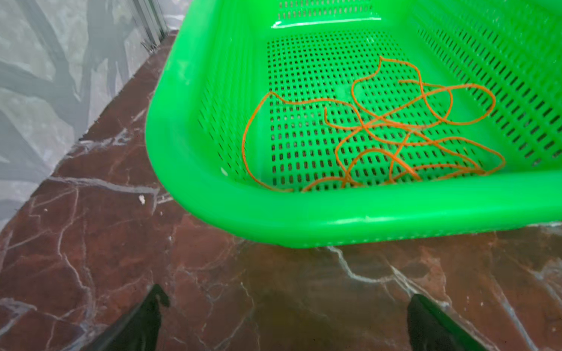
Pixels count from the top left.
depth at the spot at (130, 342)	3 inches
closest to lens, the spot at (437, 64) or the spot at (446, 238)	The spot at (446, 238)
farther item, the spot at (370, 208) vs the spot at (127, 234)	The spot at (127, 234)
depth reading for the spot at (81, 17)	12 inches
